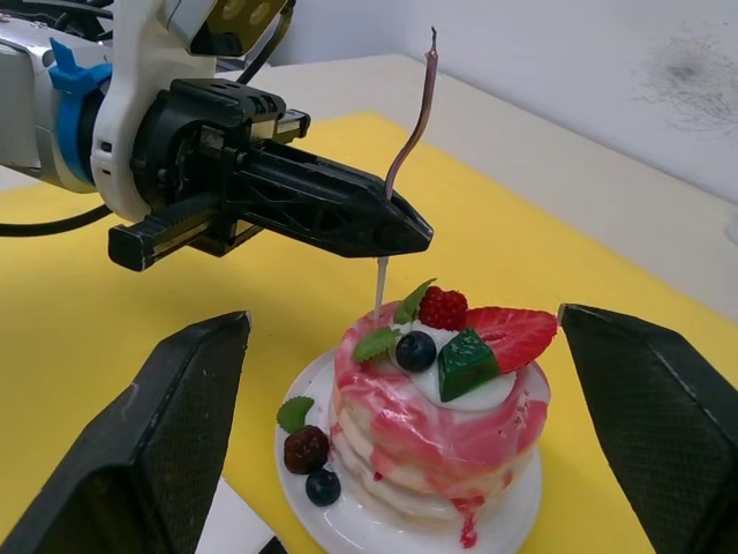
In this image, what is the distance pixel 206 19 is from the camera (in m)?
0.141

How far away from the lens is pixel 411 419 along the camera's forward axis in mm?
152

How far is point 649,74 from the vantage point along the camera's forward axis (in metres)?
0.542

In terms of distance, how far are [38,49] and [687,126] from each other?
0.629 m

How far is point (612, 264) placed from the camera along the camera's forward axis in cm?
36.0

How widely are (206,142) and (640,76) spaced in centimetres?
59.1

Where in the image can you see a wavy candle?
(426, 107)

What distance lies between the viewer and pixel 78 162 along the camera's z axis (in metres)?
0.169

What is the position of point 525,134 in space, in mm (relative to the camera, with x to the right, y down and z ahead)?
(205, -185, 590)

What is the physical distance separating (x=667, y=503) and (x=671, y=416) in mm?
14

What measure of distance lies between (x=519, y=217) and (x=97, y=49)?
1.077 feet

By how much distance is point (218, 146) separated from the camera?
0.155 meters

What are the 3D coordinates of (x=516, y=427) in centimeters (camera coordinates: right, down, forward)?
(5.0, 5.3, 15.4)

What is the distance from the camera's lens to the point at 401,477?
15.8cm

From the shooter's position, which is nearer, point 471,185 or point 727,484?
point 727,484

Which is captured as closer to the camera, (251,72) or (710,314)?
(251,72)

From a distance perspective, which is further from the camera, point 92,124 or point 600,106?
point 600,106

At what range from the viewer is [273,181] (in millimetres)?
155
